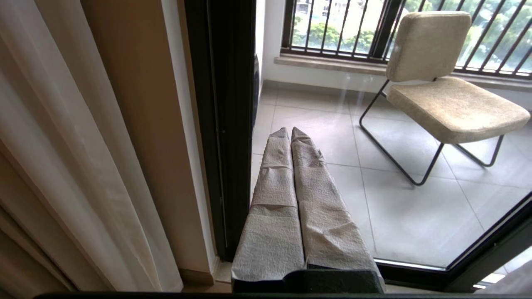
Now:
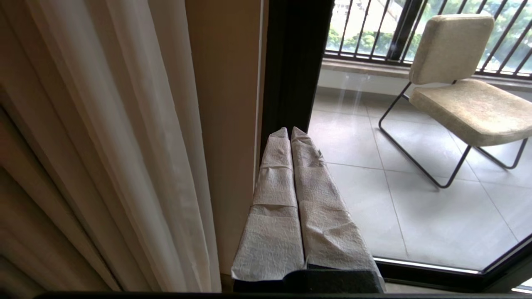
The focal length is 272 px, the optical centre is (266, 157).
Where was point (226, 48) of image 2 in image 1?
[139, 41]
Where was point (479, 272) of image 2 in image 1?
[443, 269]
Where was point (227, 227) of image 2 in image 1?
[179, 222]
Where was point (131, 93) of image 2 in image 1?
[27, 85]
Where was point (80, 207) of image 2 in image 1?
[1, 200]
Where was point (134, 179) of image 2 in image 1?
[44, 171]
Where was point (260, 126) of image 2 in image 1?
[201, 121]
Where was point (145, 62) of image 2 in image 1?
[34, 54]
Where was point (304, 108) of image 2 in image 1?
[247, 102]
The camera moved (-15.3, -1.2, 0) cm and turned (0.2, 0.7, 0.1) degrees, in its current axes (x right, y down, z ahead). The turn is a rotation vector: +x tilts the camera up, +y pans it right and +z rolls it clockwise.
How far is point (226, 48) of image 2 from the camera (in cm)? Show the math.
Match in image 1: (139, 41)
Lens distortion: small
Corrected for the turn = (139, 41) rotated by (-0.2, -0.7, -0.1) degrees = (135, 42)
Shift in x = 135 - 226 = -91 px
Pixels from centre = 135 - 266 = -131 px
Depth = (focal length * move right - pixels from centre * move ahead) / shift = (272 * (-15.3) - (-131) * 0) / (-91) = (-4161.6 - 0) / (-91) = -4161.6 / (-91) = 45.7 cm
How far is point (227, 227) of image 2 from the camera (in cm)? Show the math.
Match in image 1: (179, 222)
Lens distortion: small
Corrected for the turn = (179, 222) rotated by (-0.2, -0.7, -0.1) degrees = (175, 223)
Shift in x = 175 - 227 = -52 px
Pixels from centre = 175 - 266 = -91 px
Depth = (focal length * move right - pixels from centre * move ahead) / shift = (272 * (-15.3) - (-91) * 0) / (-52) = (-4161.6 - 0) / (-52) = -4161.6 / (-52) = 80.0 cm
